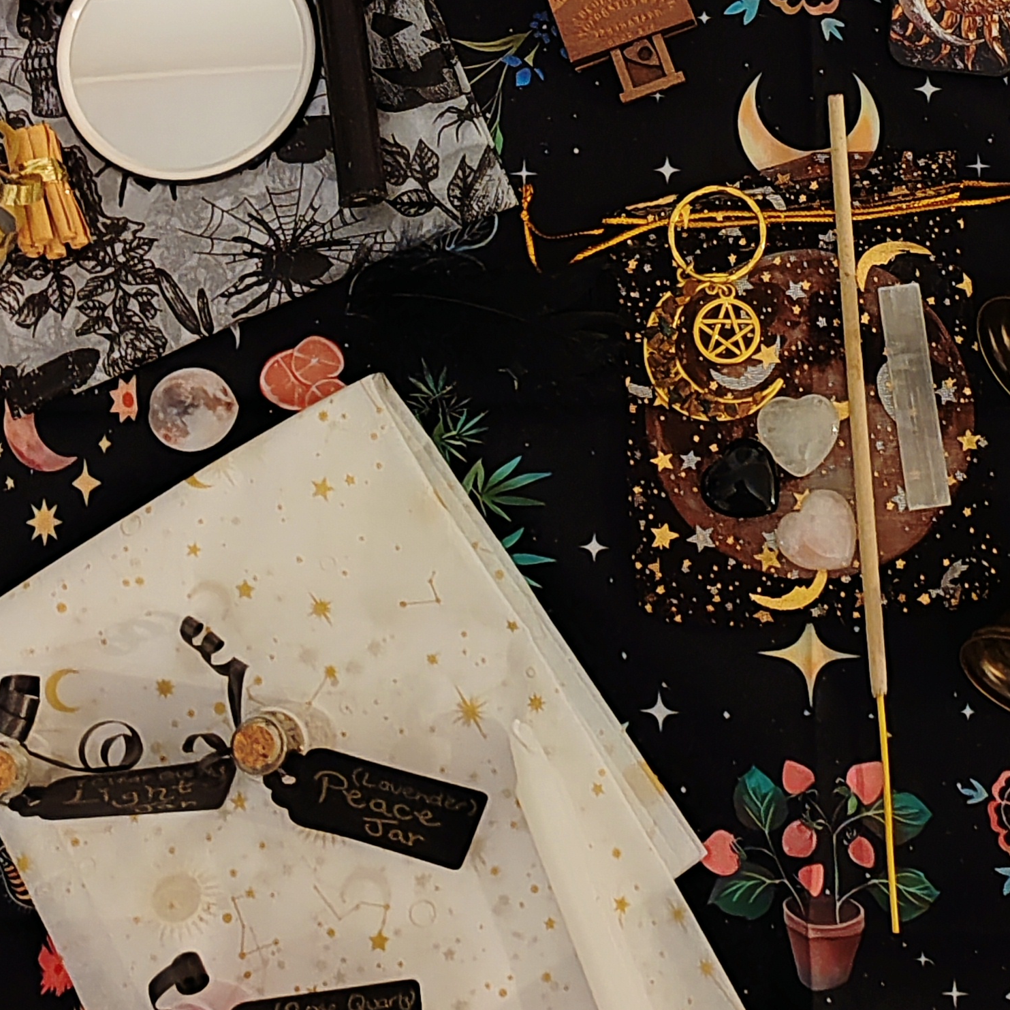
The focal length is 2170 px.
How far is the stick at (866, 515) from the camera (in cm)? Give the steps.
Endpoints: (835, 96), (897, 930)
True size ≈ 21.3 cm
Size in pixels = √((897 - 835)² + (930 - 96)²) = 836 px
Depth = focal length × true size / size in pixels = 2170 × 21.3 / 836 = 55.3 cm
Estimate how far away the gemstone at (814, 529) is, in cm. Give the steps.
Endpoints: (817, 487), (816, 571)
True size ≈ 2.1 cm
Size in pixels = √((817 - 816)² + (571 - 487)²) = 84 px
Depth = focal length × true size / size in pixels = 2170 × 2.1 / 84 = 54.2 cm
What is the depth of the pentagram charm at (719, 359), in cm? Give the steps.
Endpoints: (718, 284), (718, 421)
True size ≈ 3.5 cm
Size in pixels = 421 - 284 = 137 px
Depth = focal length × true size / size in pixels = 2170 × 3.5 / 137 = 55.4 cm
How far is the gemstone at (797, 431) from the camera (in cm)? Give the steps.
Endpoints: (801, 395), (801, 478)
True size ≈ 2.1 cm
Size in pixels = 478 - 395 = 83 px
Depth = focal length × true size / size in pixels = 2170 × 2.1 / 83 = 54.9 cm
